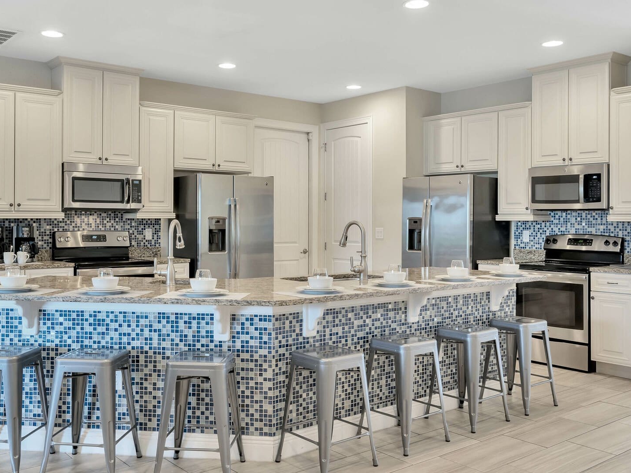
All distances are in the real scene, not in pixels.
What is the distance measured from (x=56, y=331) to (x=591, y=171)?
4.27m

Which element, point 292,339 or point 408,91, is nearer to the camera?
point 292,339

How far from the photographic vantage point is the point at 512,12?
4013mm

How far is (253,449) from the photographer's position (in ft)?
9.96

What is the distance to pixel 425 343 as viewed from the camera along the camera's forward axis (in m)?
3.24

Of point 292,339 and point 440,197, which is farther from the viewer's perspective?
point 440,197

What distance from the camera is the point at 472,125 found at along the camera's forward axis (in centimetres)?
595

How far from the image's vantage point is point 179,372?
2692mm

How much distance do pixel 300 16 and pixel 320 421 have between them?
2.67m

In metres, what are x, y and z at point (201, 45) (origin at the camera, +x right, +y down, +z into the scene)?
(-0.90, -1.50, 4.72)

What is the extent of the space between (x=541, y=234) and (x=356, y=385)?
3138 millimetres

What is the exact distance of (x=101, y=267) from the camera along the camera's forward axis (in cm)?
494

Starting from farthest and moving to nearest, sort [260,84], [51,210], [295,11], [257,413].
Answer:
[260,84], [51,210], [295,11], [257,413]

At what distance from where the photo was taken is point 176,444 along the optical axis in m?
3.06

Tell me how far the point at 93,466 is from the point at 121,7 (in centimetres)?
277

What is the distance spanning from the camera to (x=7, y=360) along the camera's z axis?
277cm

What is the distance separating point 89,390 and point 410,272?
2278 millimetres

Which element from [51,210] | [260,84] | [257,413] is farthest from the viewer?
[260,84]

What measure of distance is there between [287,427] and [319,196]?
4361 mm

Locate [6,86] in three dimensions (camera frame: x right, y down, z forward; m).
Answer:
(-2.46, -1.20, 4.75)

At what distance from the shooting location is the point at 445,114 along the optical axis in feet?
20.5

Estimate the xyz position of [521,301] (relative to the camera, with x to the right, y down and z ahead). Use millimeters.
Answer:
(1814, 577, 5338)

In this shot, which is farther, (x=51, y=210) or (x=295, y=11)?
(x=51, y=210)
